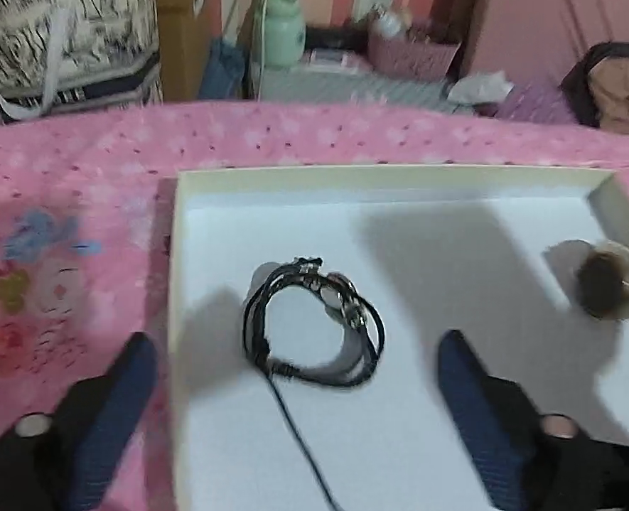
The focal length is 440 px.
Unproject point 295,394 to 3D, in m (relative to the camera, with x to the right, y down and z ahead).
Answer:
(-0.009, 0.069, 0.212)

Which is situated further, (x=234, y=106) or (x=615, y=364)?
(x=234, y=106)

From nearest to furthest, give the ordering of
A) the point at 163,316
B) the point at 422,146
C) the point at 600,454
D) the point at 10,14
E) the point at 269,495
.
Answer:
the point at 600,454 < the point at 269,495 < the point at 163,316 < the point at 422,146 < the point at 10,14

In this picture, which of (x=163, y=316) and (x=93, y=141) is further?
(x=93, y=141)

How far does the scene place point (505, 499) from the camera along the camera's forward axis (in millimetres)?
72

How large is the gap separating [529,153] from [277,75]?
0.659 meters

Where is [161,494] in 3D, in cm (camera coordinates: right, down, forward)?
(-7.0, 11.3, 17.5)

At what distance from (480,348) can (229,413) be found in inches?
5.59

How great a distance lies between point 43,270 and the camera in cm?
21.9

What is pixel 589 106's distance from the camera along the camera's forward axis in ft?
2.705

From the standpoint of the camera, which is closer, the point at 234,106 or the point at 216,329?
the point at 216,329

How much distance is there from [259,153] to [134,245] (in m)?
0.106

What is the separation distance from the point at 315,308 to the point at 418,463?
100 mm

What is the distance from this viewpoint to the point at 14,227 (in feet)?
0.755

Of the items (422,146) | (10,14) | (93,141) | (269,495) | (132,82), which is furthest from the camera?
(132,82)

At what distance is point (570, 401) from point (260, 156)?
257mm

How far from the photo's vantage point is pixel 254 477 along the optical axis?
18.7 cm

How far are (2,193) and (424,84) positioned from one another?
0.863m

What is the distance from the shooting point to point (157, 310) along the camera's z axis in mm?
225

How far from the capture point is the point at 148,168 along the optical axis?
0.275 metres

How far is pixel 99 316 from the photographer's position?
21.7cm

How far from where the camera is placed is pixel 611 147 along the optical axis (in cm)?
36.1

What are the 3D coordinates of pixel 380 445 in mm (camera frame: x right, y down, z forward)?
(33, 94, 202)
